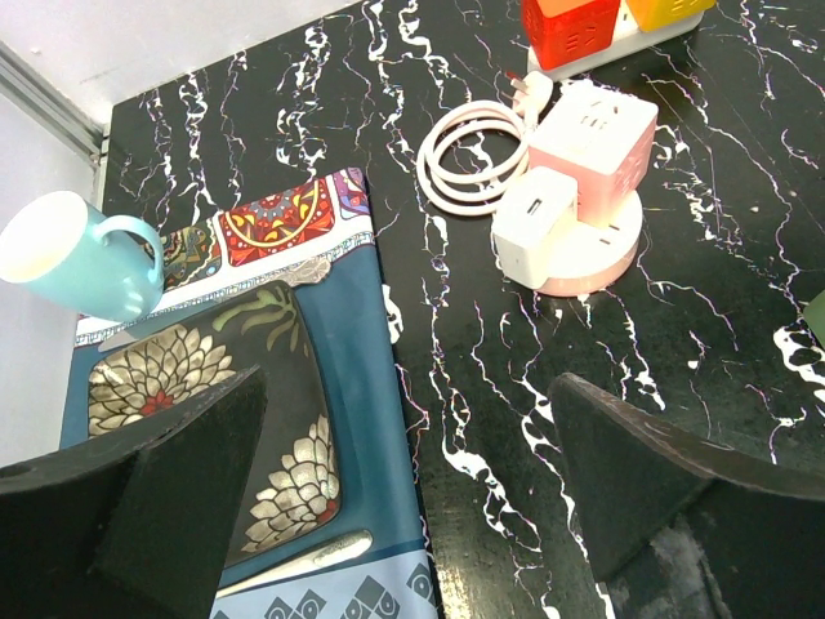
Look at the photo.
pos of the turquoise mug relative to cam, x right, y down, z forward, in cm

(-25.2, -4.4, 36.8)

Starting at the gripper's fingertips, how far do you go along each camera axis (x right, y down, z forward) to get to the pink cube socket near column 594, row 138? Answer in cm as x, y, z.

(11.1, -12.6, 15.3)

